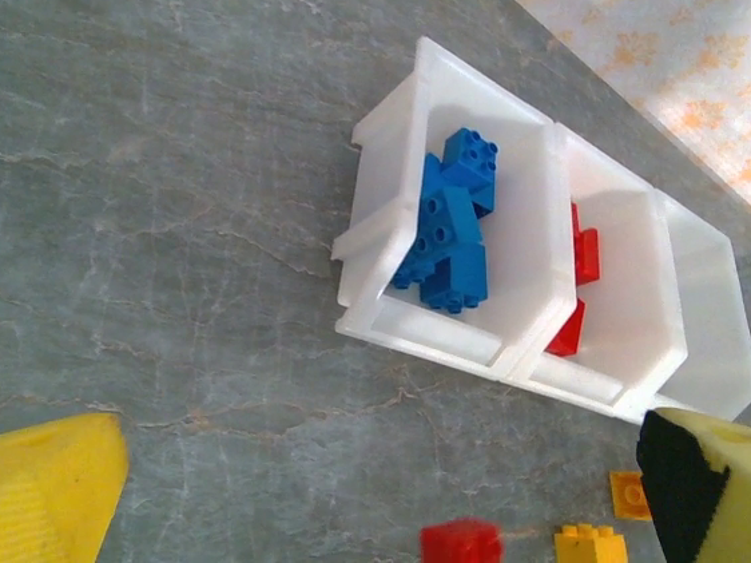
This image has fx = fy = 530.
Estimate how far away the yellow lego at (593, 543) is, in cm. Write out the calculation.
True size ≈ 4.4 cm
Endpoints: (555, 543), (624, 543)
Size in the image = 624 - 555 = 69 px
Distance from the camera = focal length · true size / size in the image = 530 · 4.4 / 69 = 33.8 cm
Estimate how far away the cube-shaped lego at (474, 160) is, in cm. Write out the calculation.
True size ≈ 3.5 cm
Endpoints: (444, 157), (496, 163)
Size in the image = √((496 - 444)² + (163 - 157)²) = 52 px
Distance from the camera = focal length · true size / size in the image = 530 · 3.5 / 52 = 35.7 cm
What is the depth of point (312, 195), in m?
0.334
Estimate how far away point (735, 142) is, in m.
0.704
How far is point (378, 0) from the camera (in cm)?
43.9
